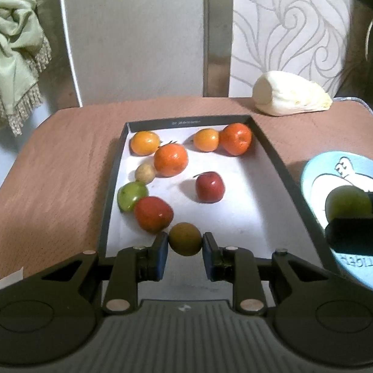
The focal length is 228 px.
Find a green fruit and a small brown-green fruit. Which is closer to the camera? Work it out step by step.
Green fruit: pixel (131, 196), depth ≈ 21.3 cm
Small brown-green fruit: pixel (185, 243), depth ≈ 14.3 cm
Depths: 14.3 < 21.3
Answer: small brown-green fruit
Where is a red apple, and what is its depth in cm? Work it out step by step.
Pixel: (209, 187)
Edges: (207, 171), (213, 203)
Apparent size = √((213 - 207)² + (203 - 171)²) = 33 px
Real size ≈ 3.2 cm
Depth = focal length × real size / apparent size = 228 × 3.2 / 33 = 22.1 cm
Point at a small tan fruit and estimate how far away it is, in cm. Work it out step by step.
Pixel: (144, 173)
Edges: (136, 169), (155, 177)
Apparent size = √((155 - 136)² + (177 - 169)²) = 21 px
Real size ≈ 2.3 cm
Depth = focal length × real size / apparent size = 228 × 2.3 / 21 = 25.0 cm
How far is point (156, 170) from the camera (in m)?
0.270
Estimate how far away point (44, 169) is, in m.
0.285
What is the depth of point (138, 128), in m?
0.298
